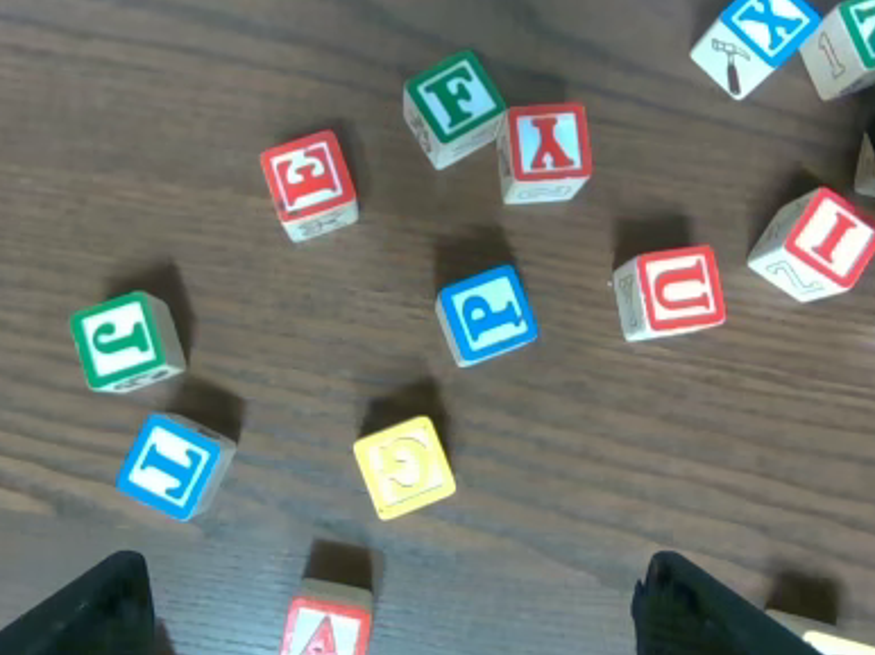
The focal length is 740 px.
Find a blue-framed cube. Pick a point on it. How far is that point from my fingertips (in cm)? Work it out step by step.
Where the fingertips would meet: at (380, 595), depth ≈ 9.5 cm
Blue-framed cube: at (486, 313), depth ≈ 27.3 cm
Ahead = object depth − fingertip depth = 27.3 − 9.5 = 17.8 cm
Right of the fingertips ≈ 3.7 cm
Down from the fingertips ≈ -4.1 cm
Total distance = √(ahead² + right² + down²) = √(17.8² + 3.7² + (-4.1)²) = 18.6 cm
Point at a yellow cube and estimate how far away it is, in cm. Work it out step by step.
Location: (400, 454)
Opposite edges: (365, 483), (443, 452)
Span in the image = √((443 − 365)² + (483 − 452)²) = 84 px
Physical span ≈ 3.0 cm
Distance = focal length × physical span / span in the image = 740 × 3.0 / 84 = 26.4 cm
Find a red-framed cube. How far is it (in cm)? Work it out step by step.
Location: (304, 166)
Opposite edges: (272, 199), (347, 174)
Span in the image = √((347 − 272)² + (199 − 174)²) = 79 px
Physical span ≈ 3.0 cm
Distance = focal length × physical span / span in the image = 740 × 3.0 / 79 = 28.1 cm
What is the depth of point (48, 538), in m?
0.29
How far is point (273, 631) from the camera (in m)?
0.29
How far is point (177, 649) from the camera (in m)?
0.29
